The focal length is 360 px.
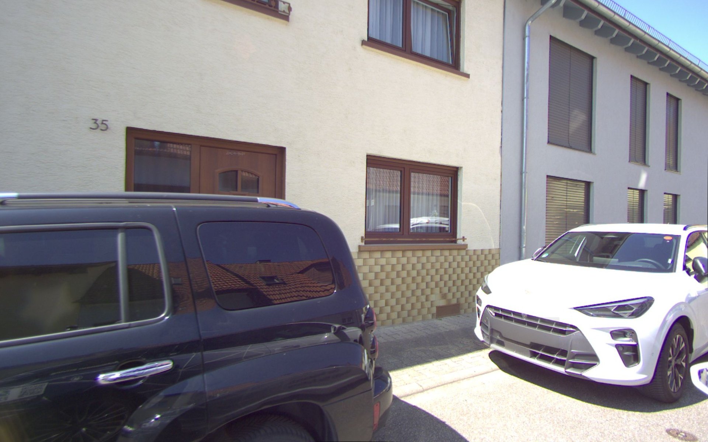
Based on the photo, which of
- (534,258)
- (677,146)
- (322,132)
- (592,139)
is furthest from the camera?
(677,146)

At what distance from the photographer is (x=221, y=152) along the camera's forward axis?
4.43 metres

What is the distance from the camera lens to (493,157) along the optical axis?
678 cm

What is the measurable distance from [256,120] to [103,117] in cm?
157

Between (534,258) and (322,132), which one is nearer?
(534,258)

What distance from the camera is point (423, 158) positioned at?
5885 mm

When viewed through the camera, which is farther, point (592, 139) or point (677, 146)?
point (677, 146)

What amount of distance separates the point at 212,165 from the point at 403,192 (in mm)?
2858

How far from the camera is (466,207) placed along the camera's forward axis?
6.47 meters

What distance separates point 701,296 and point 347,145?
432 centimetres

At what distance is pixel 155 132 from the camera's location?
13.2 feet

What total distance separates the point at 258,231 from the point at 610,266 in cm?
371

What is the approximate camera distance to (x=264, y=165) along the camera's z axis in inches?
185

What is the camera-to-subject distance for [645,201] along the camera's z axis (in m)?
10.2

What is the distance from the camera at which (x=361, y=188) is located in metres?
5.32

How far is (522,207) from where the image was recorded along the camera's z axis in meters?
7.13

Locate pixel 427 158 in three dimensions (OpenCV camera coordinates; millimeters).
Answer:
(1164, -1023, 5960)

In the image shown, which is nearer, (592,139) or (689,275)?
(689,275)

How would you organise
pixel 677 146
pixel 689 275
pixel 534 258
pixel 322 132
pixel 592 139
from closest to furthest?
pixel 689 275
pixel 534 258
pixel 322 132
pixel 592 139
pixel 677 146

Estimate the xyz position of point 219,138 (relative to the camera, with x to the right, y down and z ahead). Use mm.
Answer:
(-1668, -998, 4411)

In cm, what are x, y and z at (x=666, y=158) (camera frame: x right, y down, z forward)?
(945, -191, 1110)

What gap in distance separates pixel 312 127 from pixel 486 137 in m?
3.47

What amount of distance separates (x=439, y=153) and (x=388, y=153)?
1035mm
